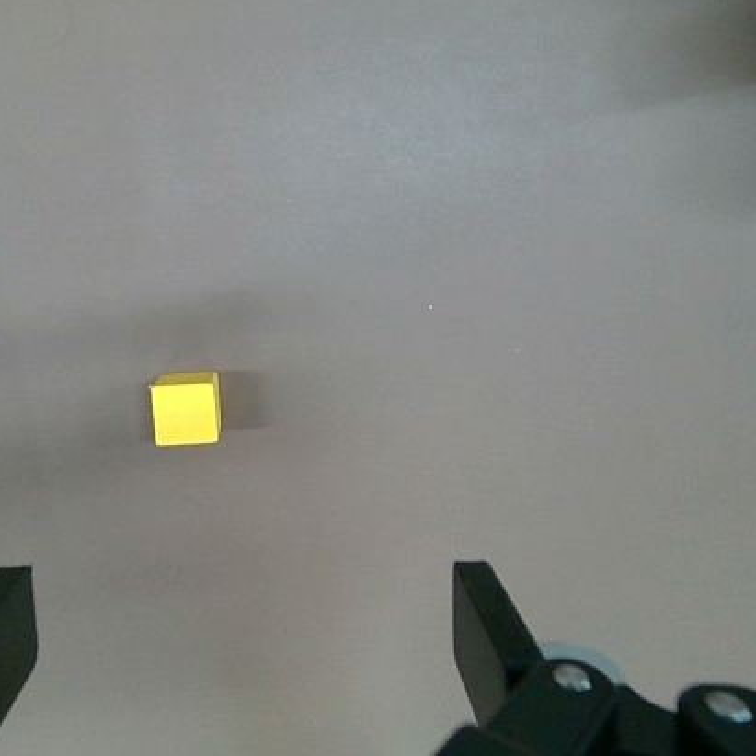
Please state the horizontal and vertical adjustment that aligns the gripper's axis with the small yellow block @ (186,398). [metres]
left by 0.068, then down by 0.050
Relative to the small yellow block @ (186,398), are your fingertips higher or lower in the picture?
lower
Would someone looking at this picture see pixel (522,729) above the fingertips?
no
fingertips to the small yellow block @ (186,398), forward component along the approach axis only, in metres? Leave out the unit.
0.394
